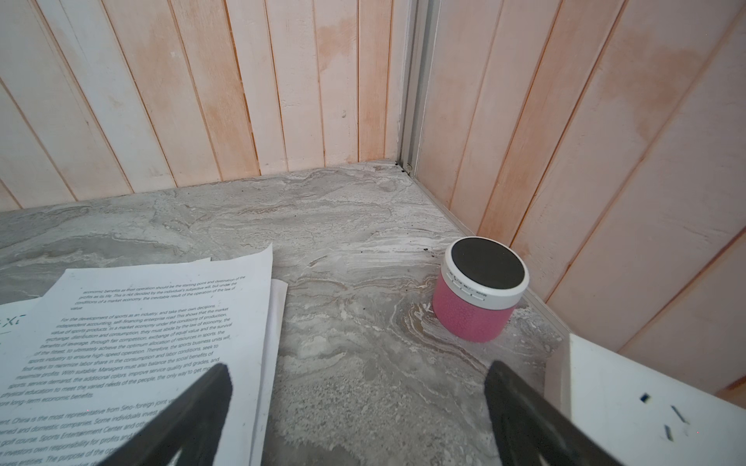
[request] Can you estimate how long the small pink speaker located at x=483, y=279 is?
[reply] About 8.0 centimeters.
[request] Please tell me the depth of the paper located at x=130, y=331 as seen from the camera.
[reply] Looks like 22.2 centimeters.
